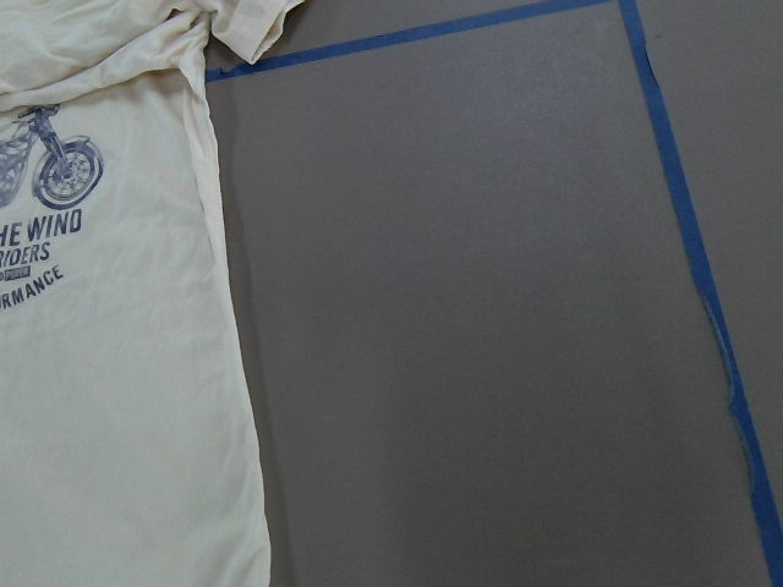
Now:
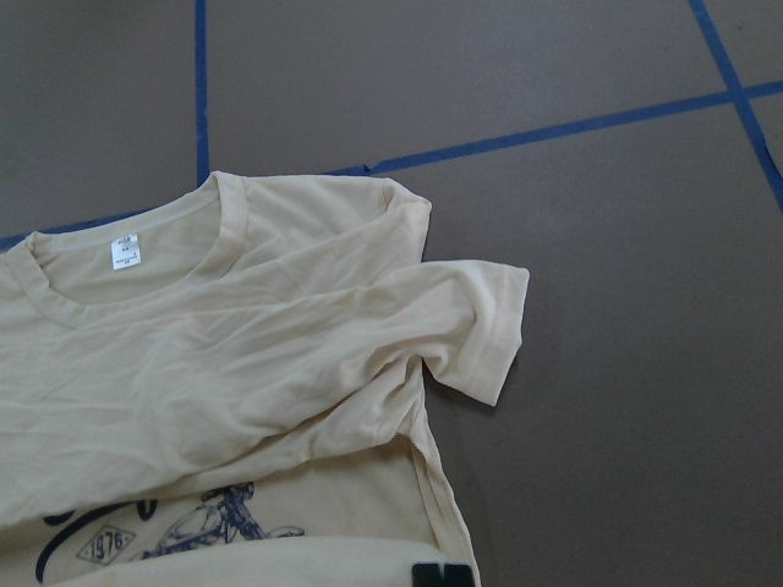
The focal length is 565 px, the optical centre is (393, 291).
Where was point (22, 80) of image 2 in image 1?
out of view
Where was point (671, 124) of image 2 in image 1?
[547, 23]
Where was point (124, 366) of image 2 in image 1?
out of view
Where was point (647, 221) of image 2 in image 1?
[505, 129]
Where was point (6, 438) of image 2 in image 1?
out of view
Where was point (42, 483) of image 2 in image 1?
out of view
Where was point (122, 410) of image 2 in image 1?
out of view
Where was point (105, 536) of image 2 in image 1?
out of view
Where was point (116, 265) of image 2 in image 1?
out of view
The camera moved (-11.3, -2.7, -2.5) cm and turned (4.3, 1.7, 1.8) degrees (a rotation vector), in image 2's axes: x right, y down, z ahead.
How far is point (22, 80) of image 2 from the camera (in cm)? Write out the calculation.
Same point in image 1: out of view, so can't triangulate
Depth by eye ≈ 51.1 cm
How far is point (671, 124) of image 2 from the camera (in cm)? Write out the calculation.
Same point in image 1: (547, 23)
Lens distortion: small
Corrected for the turn = (547, 23) rotated by (-4.3, -1.7, -1.8) degrees = (517, 71)
Shift in x = 517 - 671 = -154 px
Pixels from centre = 517 - 393 = 124 px
Depth = (focal length × move right - pixels from centre × move ahead) / shift = (565 × (-11.3) - 124 × (-2.5)) / (-154) = (-6384.5 - (-310)) / (-154) = -6074.5 / (-154) = 39.4 cm
